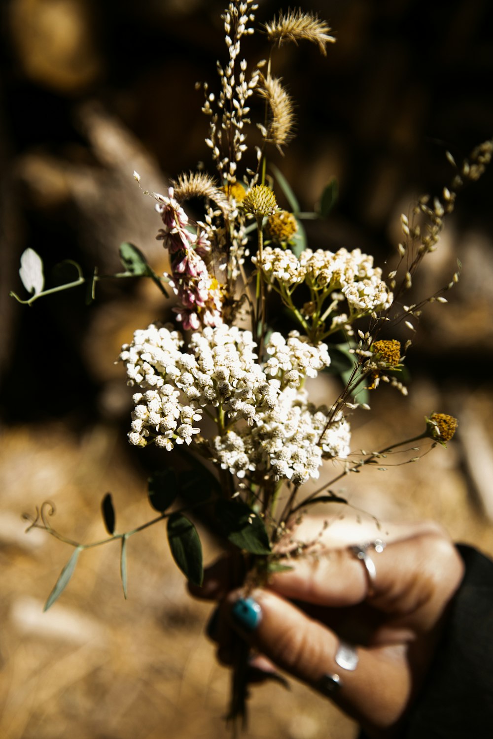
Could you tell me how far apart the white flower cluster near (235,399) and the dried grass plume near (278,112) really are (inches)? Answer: 3.7 in.
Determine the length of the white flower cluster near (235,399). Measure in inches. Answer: 3.2 in.
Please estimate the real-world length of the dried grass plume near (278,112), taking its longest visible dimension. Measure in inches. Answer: 1.0 in.
